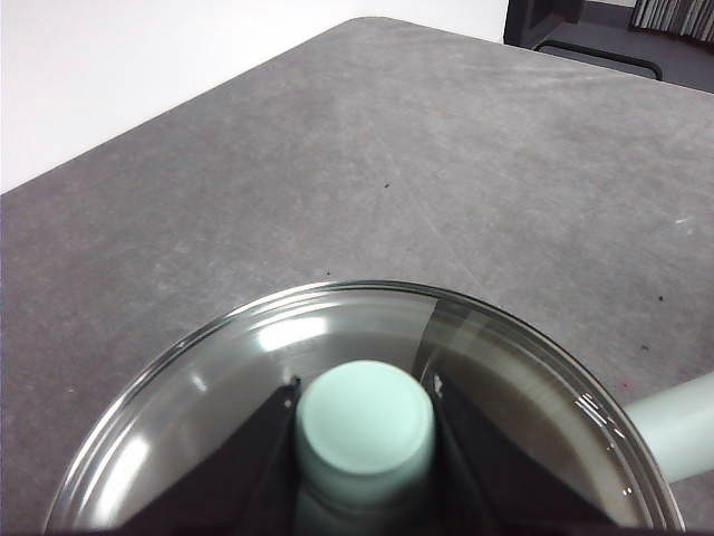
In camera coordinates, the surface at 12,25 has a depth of 418 millimetres.
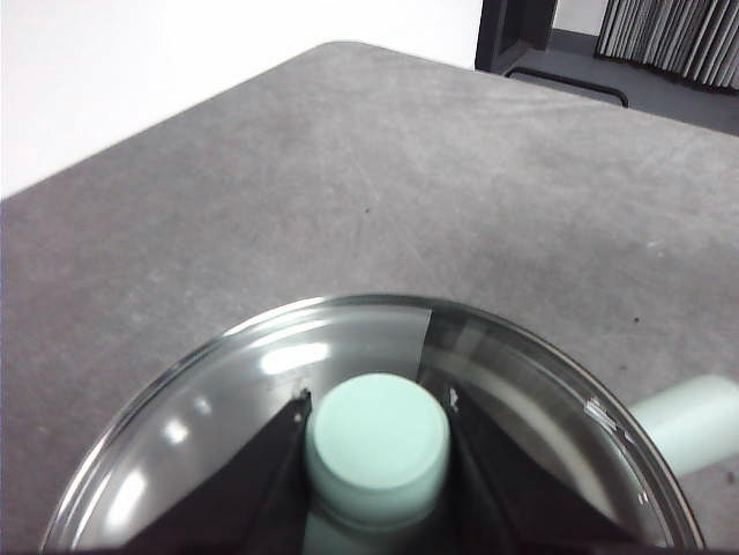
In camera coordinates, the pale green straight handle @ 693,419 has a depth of 197 millimetres.
